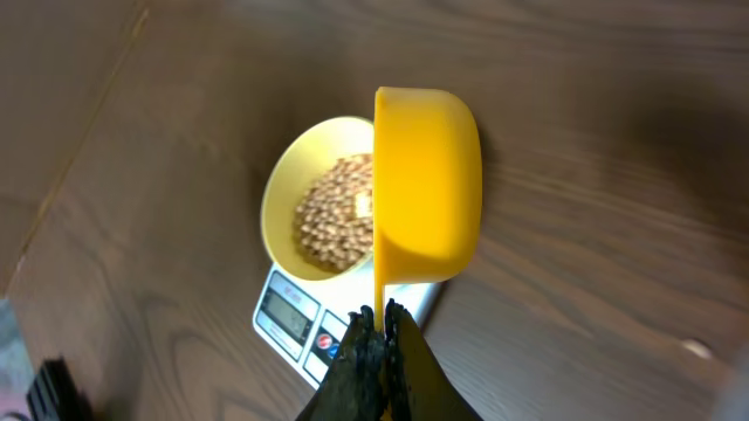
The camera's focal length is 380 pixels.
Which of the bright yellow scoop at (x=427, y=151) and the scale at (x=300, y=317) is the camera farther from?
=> the scale
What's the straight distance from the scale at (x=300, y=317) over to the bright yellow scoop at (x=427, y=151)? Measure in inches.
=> 10.5in
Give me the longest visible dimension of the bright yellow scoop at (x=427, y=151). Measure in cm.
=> 5.4cm
